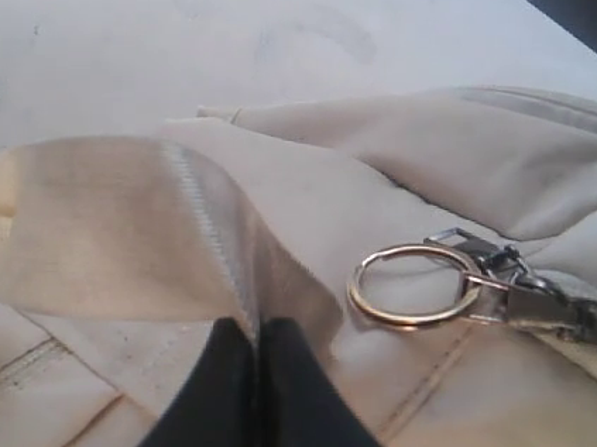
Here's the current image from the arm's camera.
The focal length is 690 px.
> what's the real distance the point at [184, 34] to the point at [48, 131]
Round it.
11 cm
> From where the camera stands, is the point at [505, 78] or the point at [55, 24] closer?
the point at [55, 24]
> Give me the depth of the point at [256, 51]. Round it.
43 cm
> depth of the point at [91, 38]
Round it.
39 cm
